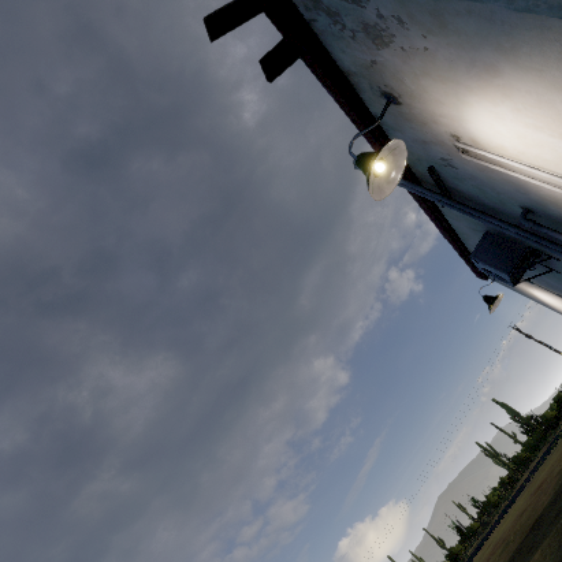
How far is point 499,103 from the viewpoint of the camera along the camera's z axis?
2702 millimetres

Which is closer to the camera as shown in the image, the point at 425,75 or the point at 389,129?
the point at 425,75

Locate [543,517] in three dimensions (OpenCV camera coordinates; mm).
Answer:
(9416, 8476, 13960)

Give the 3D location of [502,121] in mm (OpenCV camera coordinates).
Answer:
(1428, -990, 2874)

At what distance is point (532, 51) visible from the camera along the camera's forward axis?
2.13m

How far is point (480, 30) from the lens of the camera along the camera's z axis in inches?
87.4

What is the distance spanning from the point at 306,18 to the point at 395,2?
0.93m

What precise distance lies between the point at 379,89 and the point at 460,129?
69cm

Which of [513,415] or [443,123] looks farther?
[513,415]

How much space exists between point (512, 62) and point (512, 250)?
3523 mm

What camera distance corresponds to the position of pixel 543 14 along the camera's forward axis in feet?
6.20

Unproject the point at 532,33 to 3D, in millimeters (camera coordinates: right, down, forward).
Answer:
(1116, -1061, 2024)

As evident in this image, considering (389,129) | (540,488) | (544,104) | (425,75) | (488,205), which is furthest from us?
(540,488)

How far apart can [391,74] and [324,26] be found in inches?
21.2

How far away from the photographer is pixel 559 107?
7.80 ft

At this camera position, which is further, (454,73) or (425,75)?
(425,75)

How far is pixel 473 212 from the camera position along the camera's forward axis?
188 inches

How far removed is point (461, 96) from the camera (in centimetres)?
290

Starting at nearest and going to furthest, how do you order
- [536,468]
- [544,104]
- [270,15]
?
[544,104]
[270,15]
[536,468]

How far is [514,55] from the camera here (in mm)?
2228

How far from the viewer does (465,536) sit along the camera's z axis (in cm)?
6470

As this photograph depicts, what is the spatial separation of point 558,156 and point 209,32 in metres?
2.42

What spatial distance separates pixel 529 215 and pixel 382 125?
5.46 ft
